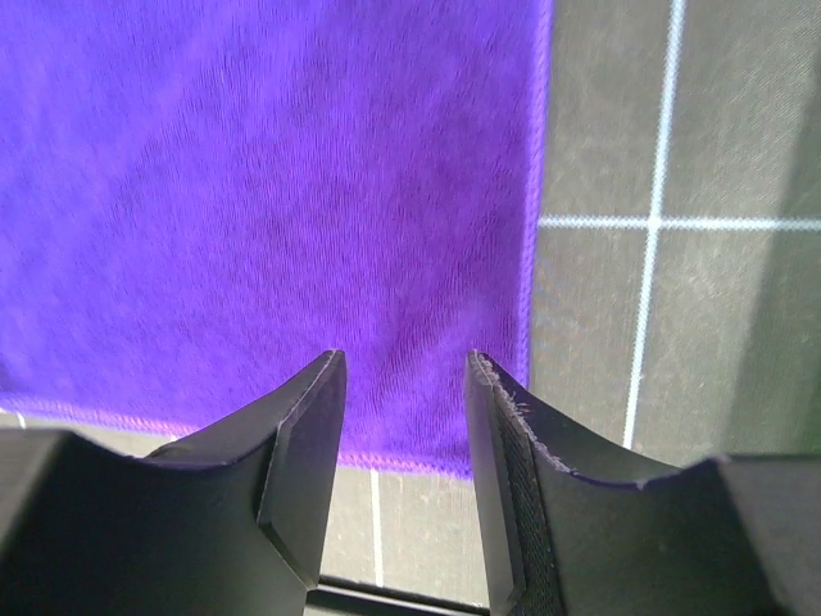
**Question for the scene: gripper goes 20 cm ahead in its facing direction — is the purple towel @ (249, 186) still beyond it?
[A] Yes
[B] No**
B

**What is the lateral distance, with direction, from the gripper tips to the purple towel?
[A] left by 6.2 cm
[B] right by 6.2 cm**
A

